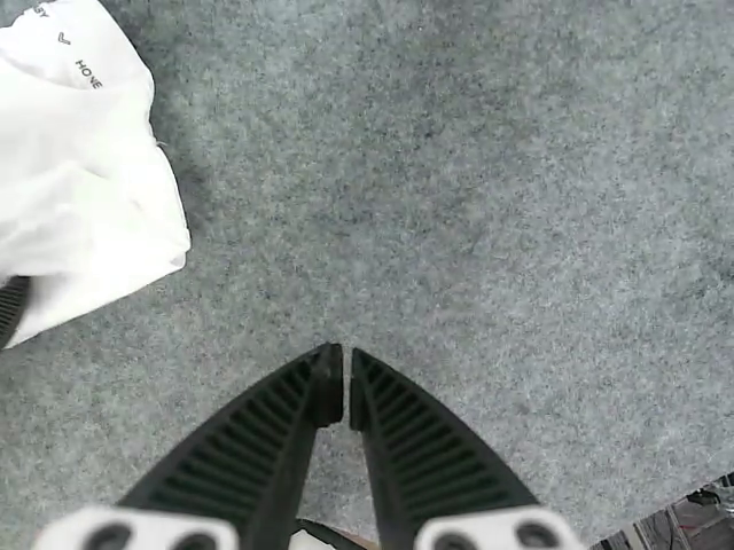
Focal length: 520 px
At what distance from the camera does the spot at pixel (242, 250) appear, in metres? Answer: Around 0.256 m.
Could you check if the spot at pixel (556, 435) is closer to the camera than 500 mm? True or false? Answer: true
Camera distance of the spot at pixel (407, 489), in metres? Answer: Around 0.086 m.
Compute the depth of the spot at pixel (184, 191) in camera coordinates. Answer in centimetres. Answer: That's 25.2 cm.
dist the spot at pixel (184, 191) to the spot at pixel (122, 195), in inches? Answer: ~1.1 in
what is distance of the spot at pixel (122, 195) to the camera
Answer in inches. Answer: It's about 9.1 in away.
